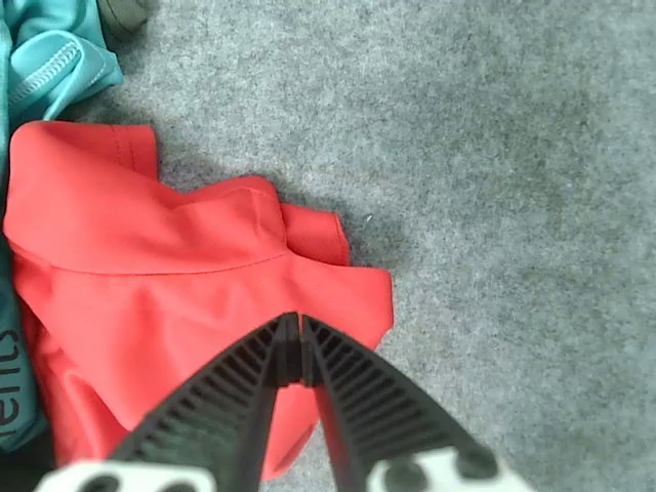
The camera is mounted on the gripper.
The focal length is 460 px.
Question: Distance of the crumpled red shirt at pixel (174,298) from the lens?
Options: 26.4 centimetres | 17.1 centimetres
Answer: 17.1 centimetres

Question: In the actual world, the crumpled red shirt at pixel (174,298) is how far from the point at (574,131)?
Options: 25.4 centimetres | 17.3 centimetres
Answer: 17.3 centimetres

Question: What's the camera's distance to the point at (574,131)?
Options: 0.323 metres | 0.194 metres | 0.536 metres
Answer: 0.194 metres

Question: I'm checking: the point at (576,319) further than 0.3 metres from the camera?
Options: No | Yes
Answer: No

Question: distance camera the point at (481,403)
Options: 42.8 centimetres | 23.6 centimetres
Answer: 23.6 centimetres

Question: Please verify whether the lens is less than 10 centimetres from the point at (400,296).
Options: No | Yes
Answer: No

